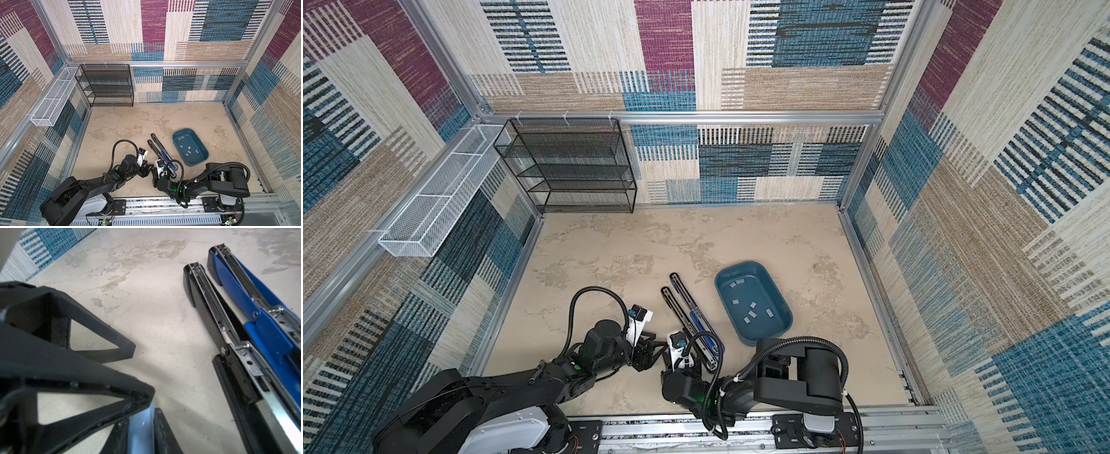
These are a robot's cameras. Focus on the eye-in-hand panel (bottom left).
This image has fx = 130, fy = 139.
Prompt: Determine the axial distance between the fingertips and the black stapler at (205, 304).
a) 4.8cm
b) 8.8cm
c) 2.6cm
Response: b)

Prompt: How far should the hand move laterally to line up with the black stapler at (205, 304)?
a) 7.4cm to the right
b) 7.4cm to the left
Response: a)

